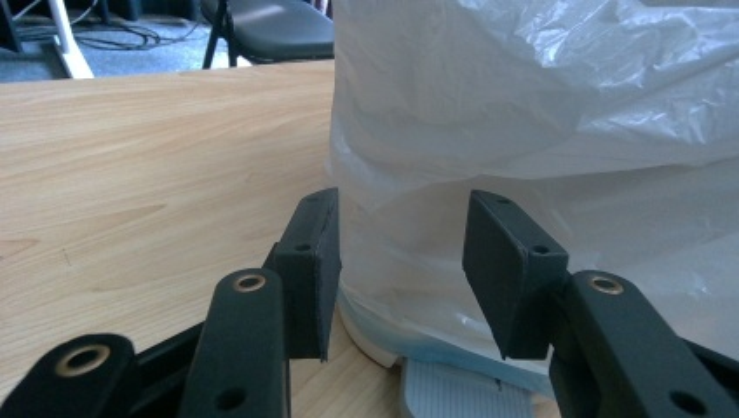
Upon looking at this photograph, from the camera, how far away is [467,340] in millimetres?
154

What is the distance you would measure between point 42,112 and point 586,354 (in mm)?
408

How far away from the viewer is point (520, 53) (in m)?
0.074

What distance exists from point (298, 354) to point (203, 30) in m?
2.252

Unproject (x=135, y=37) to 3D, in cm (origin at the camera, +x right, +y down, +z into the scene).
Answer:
(-106.9, -78.5, 171.0)

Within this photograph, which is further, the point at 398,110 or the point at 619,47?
the point at 398,110

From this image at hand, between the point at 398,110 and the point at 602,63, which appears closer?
the point at 602,63

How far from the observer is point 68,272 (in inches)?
8.52

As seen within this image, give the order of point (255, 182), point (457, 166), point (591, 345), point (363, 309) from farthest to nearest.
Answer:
point (255, 182) → point (363, 309) → point (457, 166) → point (591, 345)

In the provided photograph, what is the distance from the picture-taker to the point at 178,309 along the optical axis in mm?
217

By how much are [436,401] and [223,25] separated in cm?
103.3

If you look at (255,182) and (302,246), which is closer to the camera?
(302,246)

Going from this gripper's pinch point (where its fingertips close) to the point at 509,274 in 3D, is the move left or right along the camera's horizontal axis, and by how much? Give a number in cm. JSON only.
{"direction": "right", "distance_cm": 2.0}

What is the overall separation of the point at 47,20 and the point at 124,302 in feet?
6.413

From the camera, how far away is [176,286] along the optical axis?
0.743 ft

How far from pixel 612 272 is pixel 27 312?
26.8 cm

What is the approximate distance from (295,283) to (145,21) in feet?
7.476

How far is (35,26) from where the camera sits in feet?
4.884

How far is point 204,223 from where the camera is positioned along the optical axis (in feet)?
0.876

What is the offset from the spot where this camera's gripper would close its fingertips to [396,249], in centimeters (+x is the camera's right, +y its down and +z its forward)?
(0.1, 0.9, 3.8)

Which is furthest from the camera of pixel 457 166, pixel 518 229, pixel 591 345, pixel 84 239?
pixel 84 239

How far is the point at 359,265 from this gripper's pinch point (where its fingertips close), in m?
0.061

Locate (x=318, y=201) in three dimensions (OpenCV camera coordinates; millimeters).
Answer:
(-14, -2, 104)

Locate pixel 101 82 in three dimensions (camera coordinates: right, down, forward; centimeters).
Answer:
(-25.8, -12.2, 36.2)

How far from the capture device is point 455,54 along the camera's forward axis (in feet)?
0.280

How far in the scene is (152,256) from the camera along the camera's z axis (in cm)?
23.7

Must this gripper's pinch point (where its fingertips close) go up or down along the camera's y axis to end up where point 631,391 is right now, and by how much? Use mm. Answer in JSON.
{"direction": "down", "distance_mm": 16}
